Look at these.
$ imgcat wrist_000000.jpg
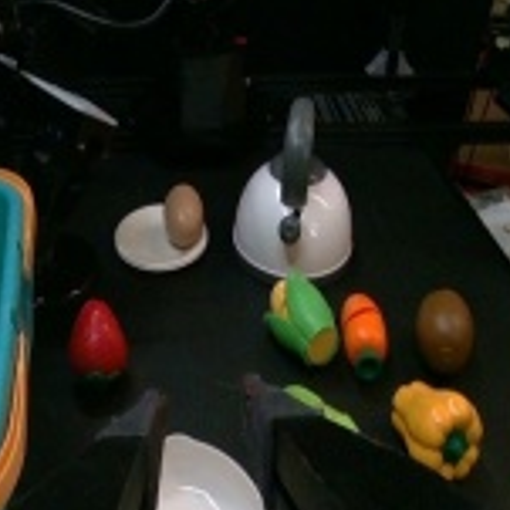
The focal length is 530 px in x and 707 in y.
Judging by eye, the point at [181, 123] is 0.684 m from the camera.
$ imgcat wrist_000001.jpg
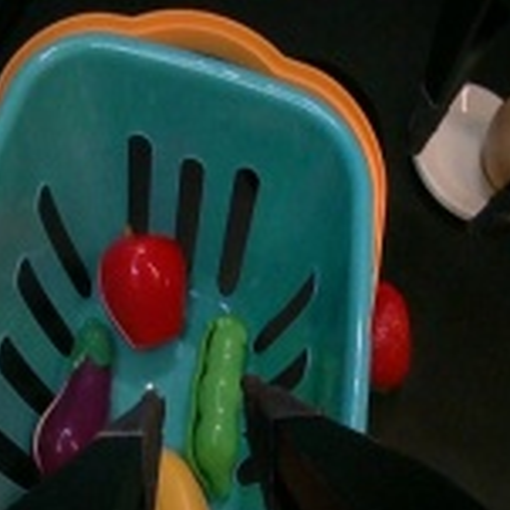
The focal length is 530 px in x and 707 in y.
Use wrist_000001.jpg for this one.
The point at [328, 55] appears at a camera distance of 0.468 m.
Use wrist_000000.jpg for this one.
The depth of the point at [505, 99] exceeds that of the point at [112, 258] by 0.294 m.
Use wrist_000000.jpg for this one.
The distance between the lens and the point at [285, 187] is 0.501 m.
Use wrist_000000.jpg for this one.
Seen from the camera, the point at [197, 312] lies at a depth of 0.491 m.
